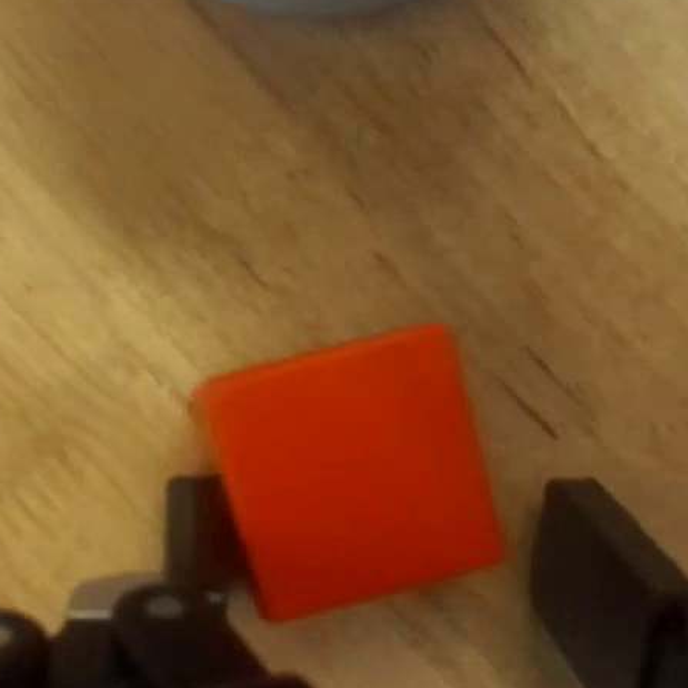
(1) Not the length, the width: how wide is the orange-red cube at [350, 471]?
Solution: 3.4 centimetres
(2) How far into the scene is the orange-red cube at [350, 471], counting from the camera?
Solution: 14.2 centimetres
